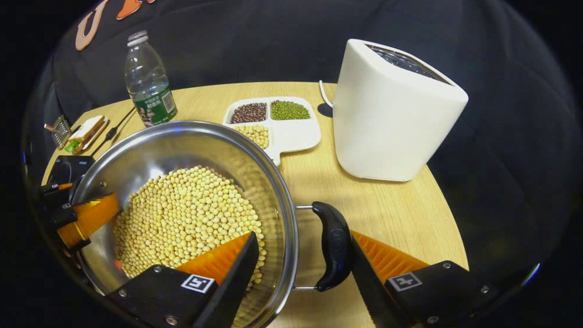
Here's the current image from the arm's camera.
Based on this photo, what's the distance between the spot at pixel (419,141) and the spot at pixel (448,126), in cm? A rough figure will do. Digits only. 4
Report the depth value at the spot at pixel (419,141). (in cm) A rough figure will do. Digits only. 19
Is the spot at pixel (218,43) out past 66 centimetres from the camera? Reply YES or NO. NO
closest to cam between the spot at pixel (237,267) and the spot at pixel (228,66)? spot at pixel (237,267)
